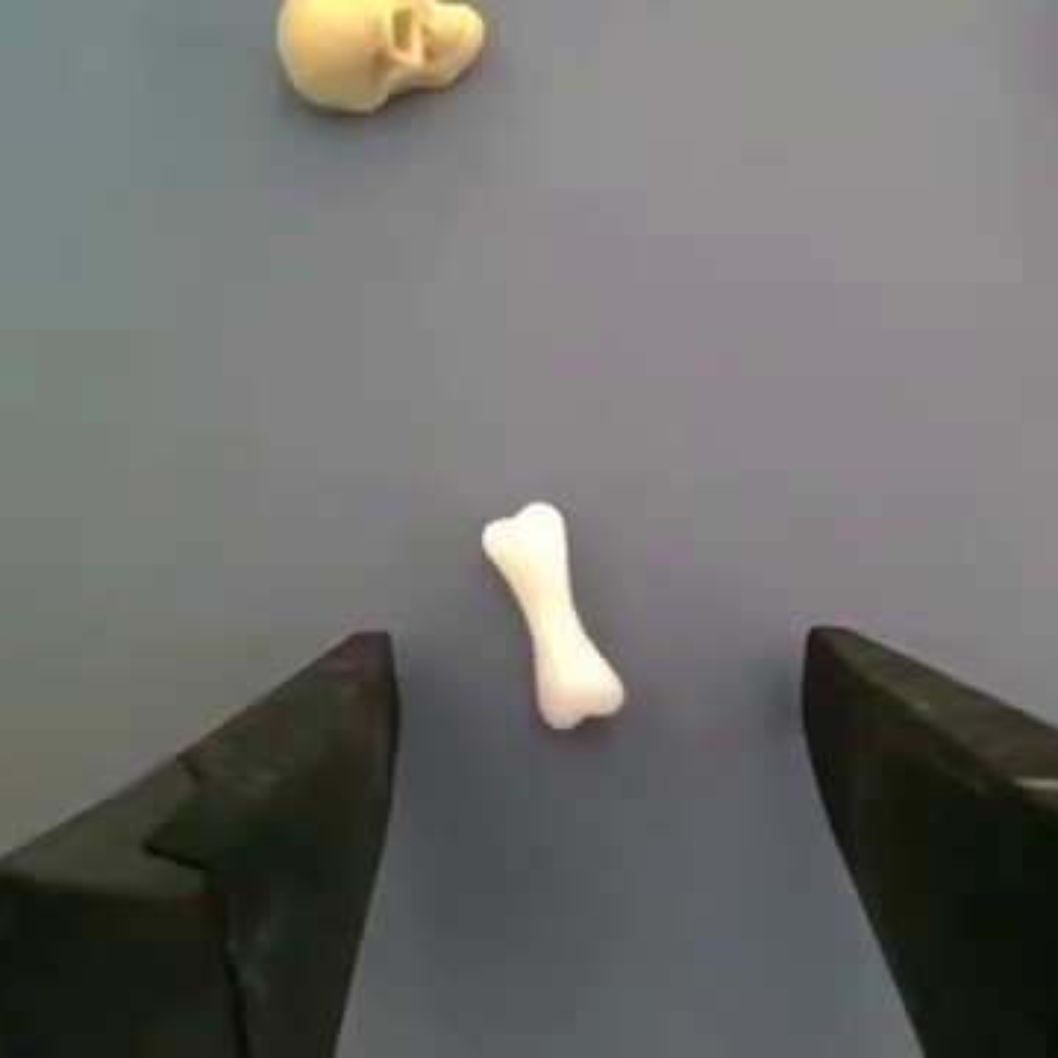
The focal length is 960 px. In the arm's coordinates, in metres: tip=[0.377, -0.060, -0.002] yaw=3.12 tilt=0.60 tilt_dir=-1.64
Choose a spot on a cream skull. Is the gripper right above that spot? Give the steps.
Cream skull: pixel (374, 45)
Spot straight below the gripper: (591, 688)
Gap right in the image ≈ -0.026 m
Gap up in the image ≈ 0.074 m
Image right, in the arm's axes = (cos(yaw), sin(yaw)) = (cos(3.12), sin(3.12)) = (-1.000, 0.022)
Image up, in the arm's axes = (-sin(yaw), cos(yaw)) = (-0.022, -1.000)
Move = gap right · image right + gap up · image up = -0.026 · (-1.000, 0.022) + 0.074 · (-0.022, -1.000) = (0.024, -0.075) m
Goal = tip + move = (0.377, -0.060) + (0.024, -0.075) = (0.401, -0.135) m
Length of the move = √(0.024² + (-0.075)²) = 0.079 m
Lined up (within 0.02 m)? 0.079 ≥ 0.02, so no
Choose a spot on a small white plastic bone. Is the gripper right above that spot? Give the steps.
Small white plastic bone: pixel (553, 612)
Spot straight below the gripper: (591, 688)
Gap right in the image ≈ -0.004 m
Gap up in the image ≈ 0.009 m
Image right, in the arm's axes = (cos(yaw), sin(yaw)) = (cos(3.12), sin(3.12)) = (-1.000, 0.022)
Image up, in the arm's axes = (-sin(yaw), cos(yaw)) = (-0.022, -1.000)
Move = gap right · image right + gap up · image up = -0.004 · (-1.000, 0.022) + 0.009 · (-0.022, -1.000) = (0.004, -0.009) m
Goal = tip + move = (0.377, -0.060) + (0.004, -0.009) = (0.381, -0.069) m
Length of the move = √(0.004² + (-0.009)²) = 0.010 m
Lined up (within 0.02 m)? 0.010 < 0.02, so yes
